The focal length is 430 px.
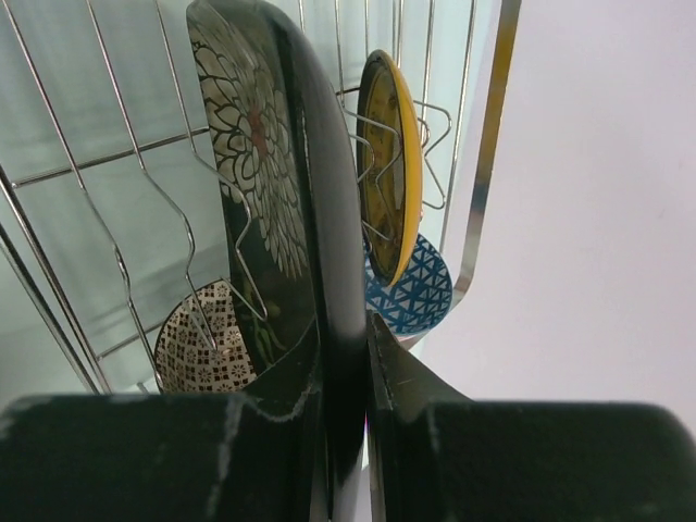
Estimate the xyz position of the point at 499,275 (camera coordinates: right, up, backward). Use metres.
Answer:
(0.183, -0.025, -0.511)

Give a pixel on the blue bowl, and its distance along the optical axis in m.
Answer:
(419, 290), 0.337 m

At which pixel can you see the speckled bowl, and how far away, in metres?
[200, 347], 0.280 metres

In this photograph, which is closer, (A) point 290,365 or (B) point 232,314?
(A) point 290,365

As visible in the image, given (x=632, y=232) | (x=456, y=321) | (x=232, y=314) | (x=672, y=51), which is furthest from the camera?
(x=456, y=321)

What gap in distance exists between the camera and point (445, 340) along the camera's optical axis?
1.954 feet

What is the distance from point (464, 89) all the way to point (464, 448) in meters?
0.476

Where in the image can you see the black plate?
[266, 153]

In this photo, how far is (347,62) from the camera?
328 mm

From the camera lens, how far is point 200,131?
0.850ft

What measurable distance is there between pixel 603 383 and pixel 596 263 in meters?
0.138

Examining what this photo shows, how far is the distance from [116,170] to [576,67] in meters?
0.396

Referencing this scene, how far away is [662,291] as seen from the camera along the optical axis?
0.400m

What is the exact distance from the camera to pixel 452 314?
0.573 meters

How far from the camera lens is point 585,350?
466mm

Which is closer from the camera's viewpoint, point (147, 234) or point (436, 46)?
point (147, 234)

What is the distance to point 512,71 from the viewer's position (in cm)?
43.4

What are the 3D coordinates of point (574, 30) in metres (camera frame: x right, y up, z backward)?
(0.209, 0.203, -0.388)

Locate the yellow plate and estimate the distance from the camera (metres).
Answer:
(390, 162), 0.272 metres

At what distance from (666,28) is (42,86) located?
1.442 feet

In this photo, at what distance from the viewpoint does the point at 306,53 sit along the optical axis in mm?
104
